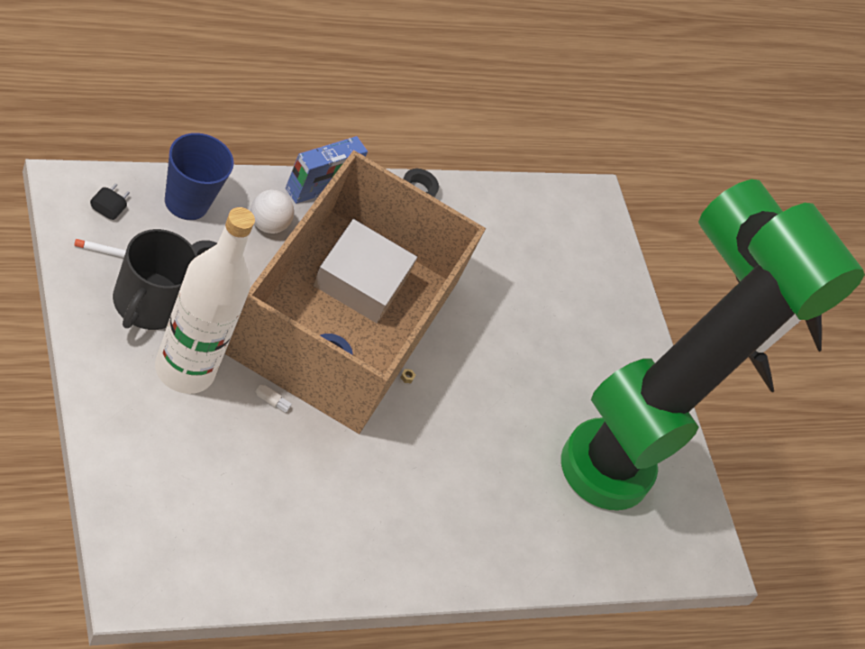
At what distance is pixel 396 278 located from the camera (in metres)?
2.653

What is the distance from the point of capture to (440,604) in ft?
8.047

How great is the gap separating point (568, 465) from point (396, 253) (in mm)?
353

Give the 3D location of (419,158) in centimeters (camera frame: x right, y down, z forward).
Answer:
(-2.6, -33.7, 417.7)

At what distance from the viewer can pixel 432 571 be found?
2476mm

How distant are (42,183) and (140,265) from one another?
0.177 metres

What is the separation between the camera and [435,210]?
2672 millimetres

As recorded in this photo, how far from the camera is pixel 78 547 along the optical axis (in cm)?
236.3

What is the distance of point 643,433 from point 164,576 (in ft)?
1.962

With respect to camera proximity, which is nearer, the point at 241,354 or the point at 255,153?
the point at 241,354

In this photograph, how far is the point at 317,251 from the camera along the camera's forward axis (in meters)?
2.709

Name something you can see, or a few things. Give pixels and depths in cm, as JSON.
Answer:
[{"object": "bottle", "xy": [206, 310], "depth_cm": 238.6}, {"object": "mug", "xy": [151, 278], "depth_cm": 259.9}]

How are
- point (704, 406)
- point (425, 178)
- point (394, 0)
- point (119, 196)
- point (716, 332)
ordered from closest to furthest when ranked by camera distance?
point (716, 332)
point (119, 196)
point (425, 178)
point (704, 406)
point (394, 0)

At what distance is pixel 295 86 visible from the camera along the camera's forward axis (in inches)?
164.93

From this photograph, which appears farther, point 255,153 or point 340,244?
point 255,153

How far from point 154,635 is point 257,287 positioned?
44.1 centimetres

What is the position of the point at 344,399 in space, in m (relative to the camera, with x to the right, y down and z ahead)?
(-0.108, 0.092, 2.528)

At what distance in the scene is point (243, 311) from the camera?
2.498 meters
